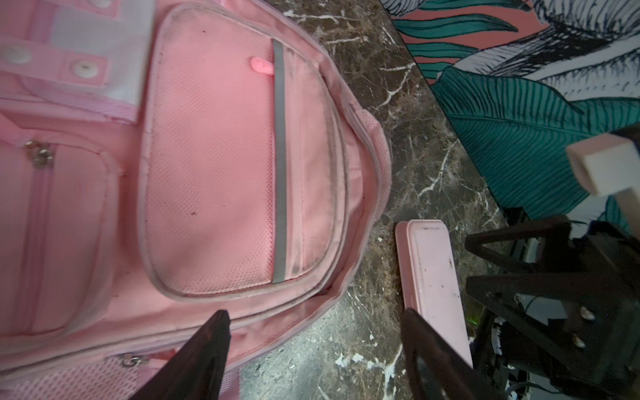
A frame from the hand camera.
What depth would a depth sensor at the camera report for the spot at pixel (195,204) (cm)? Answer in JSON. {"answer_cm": 16.1}
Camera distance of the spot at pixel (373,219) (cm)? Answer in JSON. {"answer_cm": 24.3}
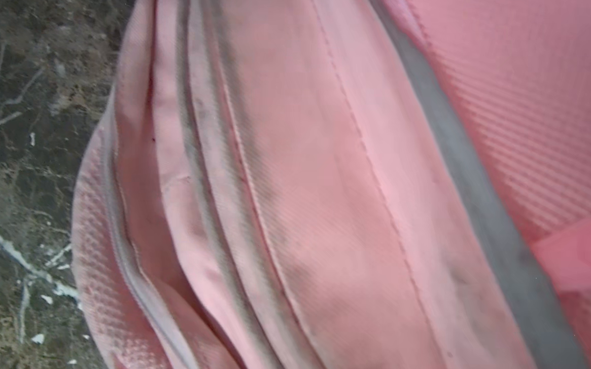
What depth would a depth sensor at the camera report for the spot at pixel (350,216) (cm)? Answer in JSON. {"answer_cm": 9.1}
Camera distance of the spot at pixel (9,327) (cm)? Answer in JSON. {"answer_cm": 22.8}
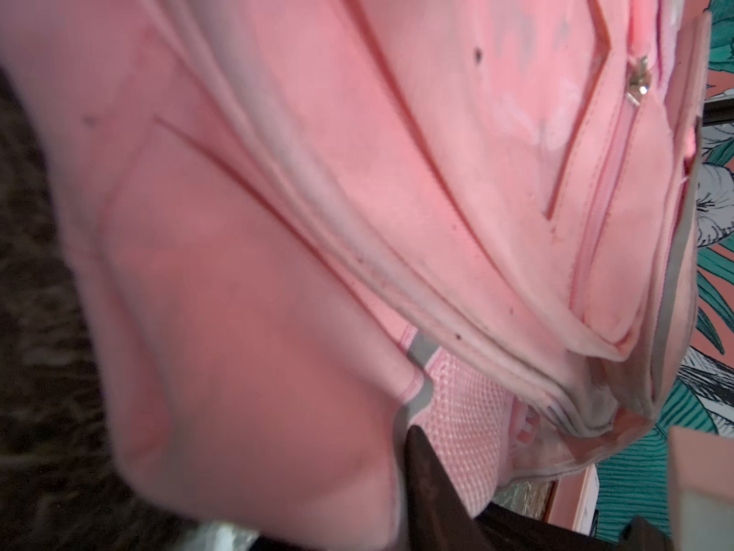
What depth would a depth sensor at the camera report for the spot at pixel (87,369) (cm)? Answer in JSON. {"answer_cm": 6.3}
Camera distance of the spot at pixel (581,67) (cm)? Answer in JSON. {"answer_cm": 10.2}
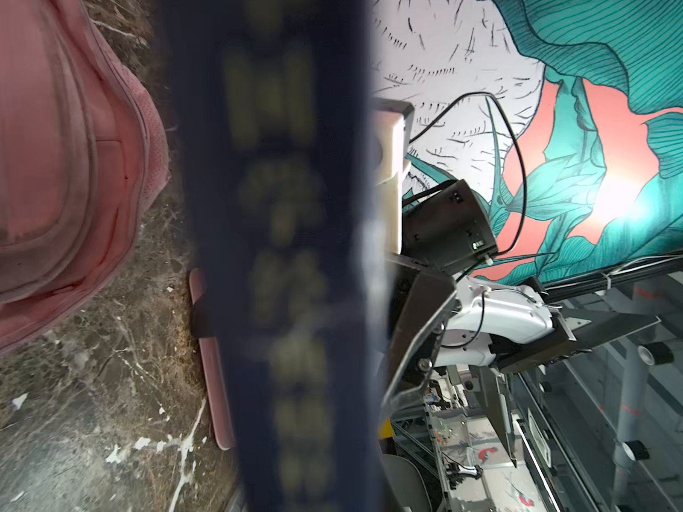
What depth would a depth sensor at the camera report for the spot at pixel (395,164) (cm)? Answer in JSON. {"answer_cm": 14.9}
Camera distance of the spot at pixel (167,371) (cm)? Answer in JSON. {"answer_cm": 28.8}
